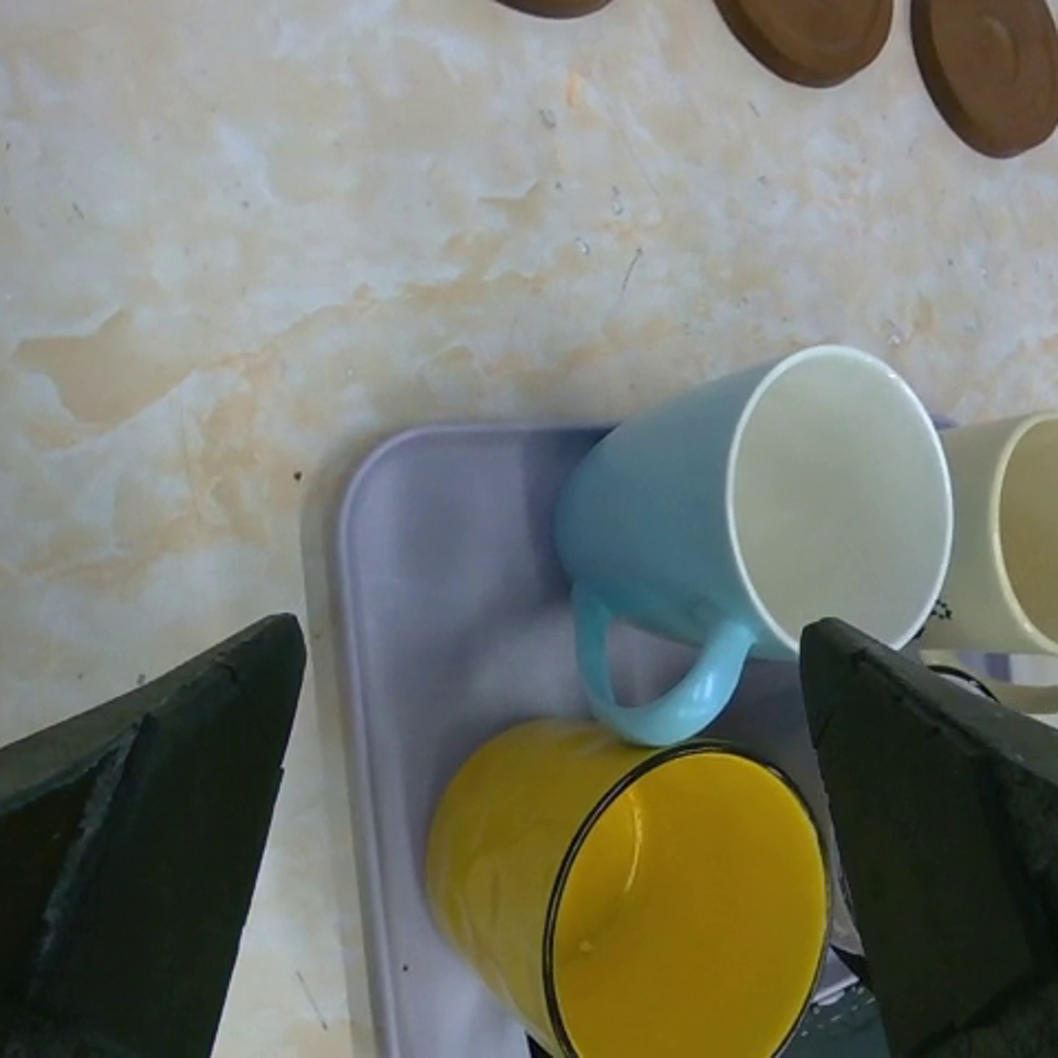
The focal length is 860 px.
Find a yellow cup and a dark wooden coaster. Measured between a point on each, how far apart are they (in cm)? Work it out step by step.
Yellow cup: pixel (631, 891), depth ≈ 27.5 cm
Dark wooden coaster: pixel (812, 42), depth ≈ 36.5 cm
Offset in the image plane ≈ 33.6 cm
Depth offset = 36.5 - 27.5 = 9.0 cm
Straight-line distance = sqrt(offset in the image plane^2 + depth offset^2) = sqrt(33.6^2 + 9.0^2) = 34.8 cm
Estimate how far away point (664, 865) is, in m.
0.27
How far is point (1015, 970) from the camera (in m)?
0.08
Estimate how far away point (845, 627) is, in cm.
13.7
